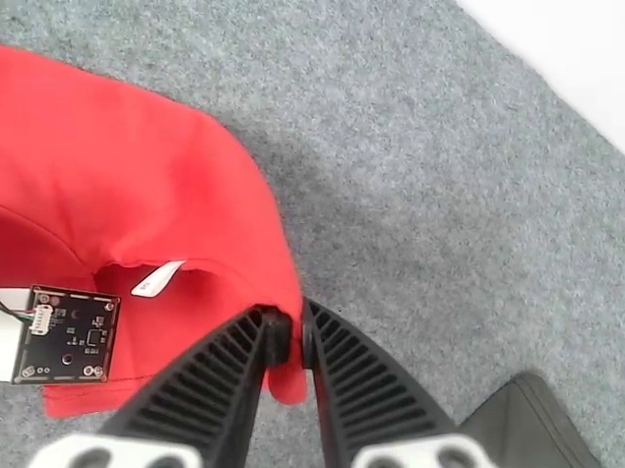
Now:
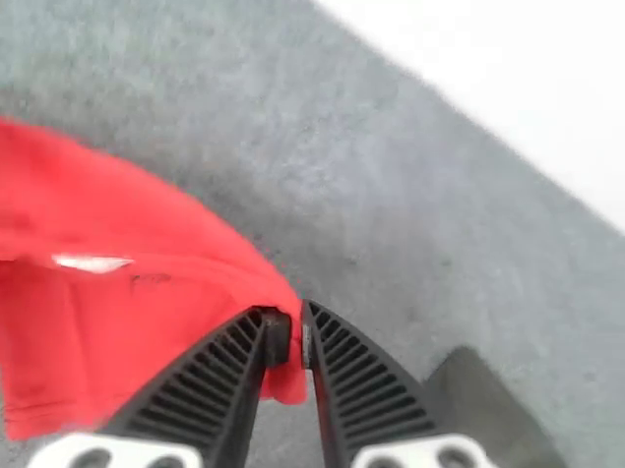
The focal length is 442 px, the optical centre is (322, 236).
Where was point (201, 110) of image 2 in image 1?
[271, 82]
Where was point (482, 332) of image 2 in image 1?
[552, 357]
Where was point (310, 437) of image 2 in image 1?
hidden
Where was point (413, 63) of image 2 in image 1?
[517, 41]
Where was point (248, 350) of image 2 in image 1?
on the gripper
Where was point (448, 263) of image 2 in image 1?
[525, 276]
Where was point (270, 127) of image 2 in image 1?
[344, 106]
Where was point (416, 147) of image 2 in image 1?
[507, 141]
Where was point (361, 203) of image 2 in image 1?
[436, 200]
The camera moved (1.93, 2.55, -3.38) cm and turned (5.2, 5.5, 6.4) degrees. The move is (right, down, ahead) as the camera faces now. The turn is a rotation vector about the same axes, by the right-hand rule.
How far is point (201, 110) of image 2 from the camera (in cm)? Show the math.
Match in image 1: (271, 82)
Lens distortion: small
With the camera's turn undone = (271, 82) rotated by (-5.2, -5.5, -6.4) degrees = (215, 132)
Disparity in y = 132 - 110 = 22 px
Pixels from centre = 132 - 236 = -104 px
Depth = (focal length * move down - pixels from centre * move ahead) / disparity = (442 * 2.55 - (-104) * (-3.38)) / 22 = (1127.1 - 351.52) / 22 = 775.58 / 22 = 35.3 cm
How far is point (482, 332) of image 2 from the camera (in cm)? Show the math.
Match in image 1: (552, 357)
Lens distortion: small
With the camera's turn undone = (552, 357) rotated by (-5.2, -5.5, -6.4) degrees = (519, 371)
Disparity in y = 371 - 332 = 39 px
Pixels from centre = 371 - 236 = 135 px
Depth = (focal length * move down - pixels from centre * move ahead) / disparity = (442 * 2.55 - 135 * (-3.38)) / 39 = (1127.1 - (-456.3)) / 39 = 1583.4 / 39 = 40.6 cm
